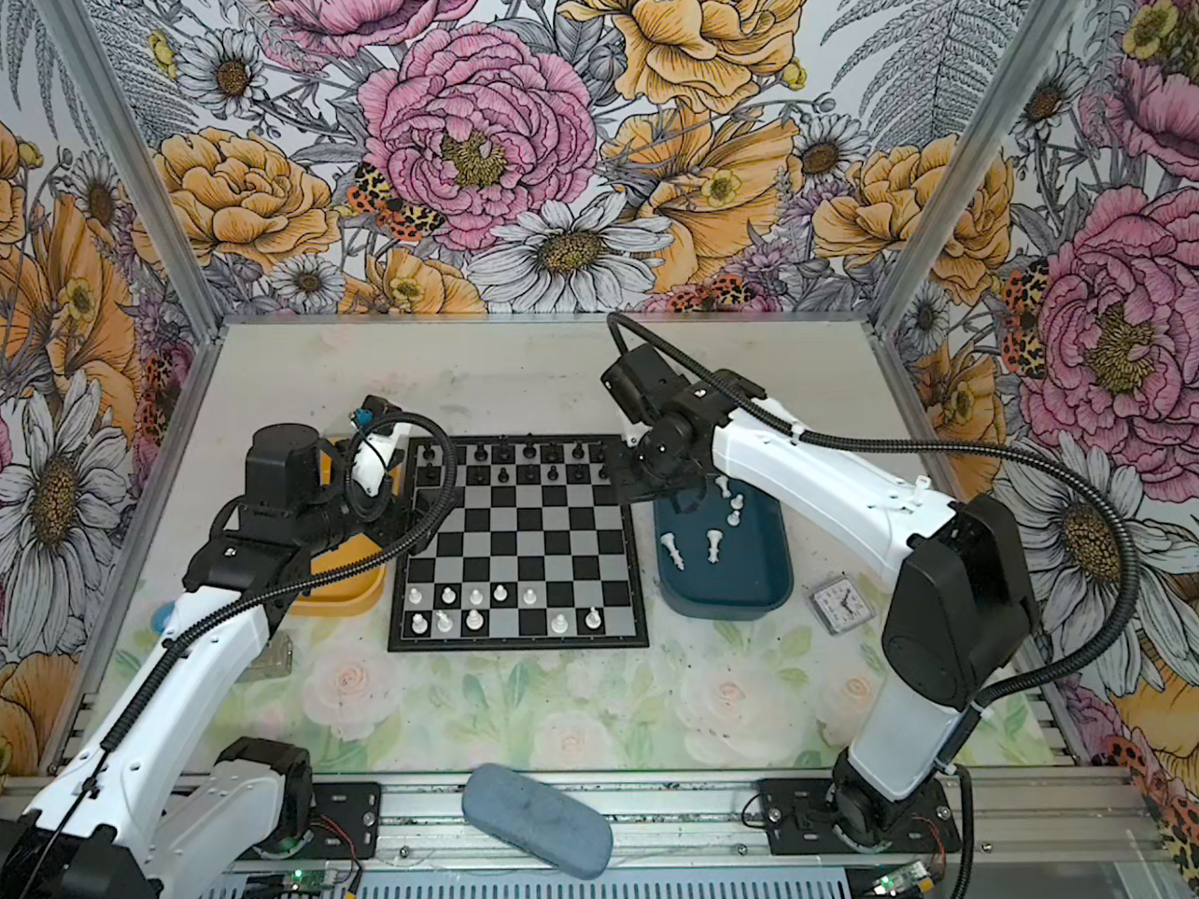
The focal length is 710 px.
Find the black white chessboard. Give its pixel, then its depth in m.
(537, 550), 0.940 m
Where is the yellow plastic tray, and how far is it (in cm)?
(353, 596), 85.5 cm
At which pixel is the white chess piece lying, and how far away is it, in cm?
(667, 536), 95.3 cm
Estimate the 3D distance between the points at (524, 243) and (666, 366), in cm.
52.0
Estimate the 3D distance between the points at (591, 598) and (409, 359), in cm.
53.0
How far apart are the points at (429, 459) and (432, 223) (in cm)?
37.8
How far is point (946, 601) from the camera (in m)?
0.45
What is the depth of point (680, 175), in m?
1.06
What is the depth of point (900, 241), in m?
1.16
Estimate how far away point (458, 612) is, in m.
0.88
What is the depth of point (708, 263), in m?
1.19
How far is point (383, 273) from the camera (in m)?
1.21
